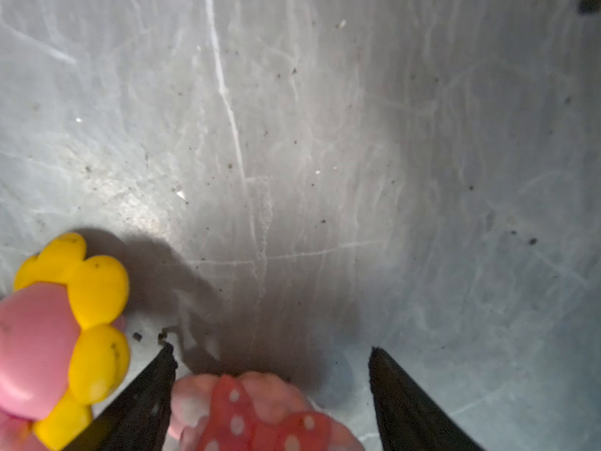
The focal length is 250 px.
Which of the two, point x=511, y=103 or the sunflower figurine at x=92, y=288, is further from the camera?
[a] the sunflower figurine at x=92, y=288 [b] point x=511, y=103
b

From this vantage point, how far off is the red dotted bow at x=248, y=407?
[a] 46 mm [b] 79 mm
b

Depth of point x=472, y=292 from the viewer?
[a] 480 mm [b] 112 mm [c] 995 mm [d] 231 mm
b

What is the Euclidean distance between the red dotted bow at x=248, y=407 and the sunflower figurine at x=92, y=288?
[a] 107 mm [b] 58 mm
b

